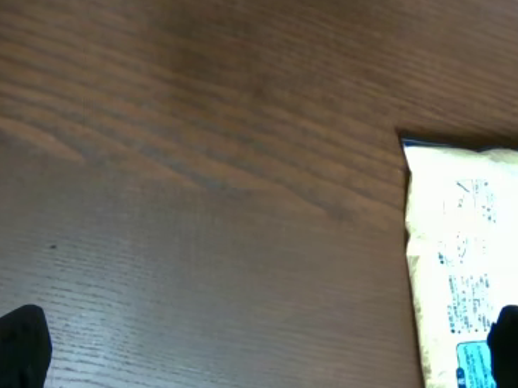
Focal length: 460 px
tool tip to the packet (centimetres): 25.8
